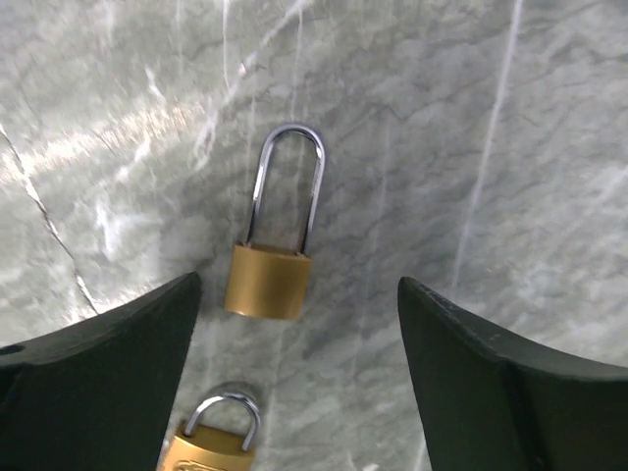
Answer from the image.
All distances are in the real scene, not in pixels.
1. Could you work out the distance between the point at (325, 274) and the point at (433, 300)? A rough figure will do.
56 mm
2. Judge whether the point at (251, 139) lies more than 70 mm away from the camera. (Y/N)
Y
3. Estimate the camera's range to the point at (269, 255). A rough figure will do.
143 mm
